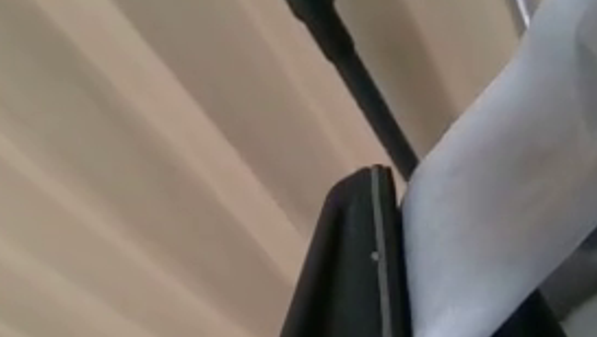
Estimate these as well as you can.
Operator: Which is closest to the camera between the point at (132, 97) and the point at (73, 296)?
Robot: point at (132, 97)
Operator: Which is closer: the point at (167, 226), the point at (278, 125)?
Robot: point at (278, 125)
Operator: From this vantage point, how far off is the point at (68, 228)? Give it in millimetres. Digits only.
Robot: 1058
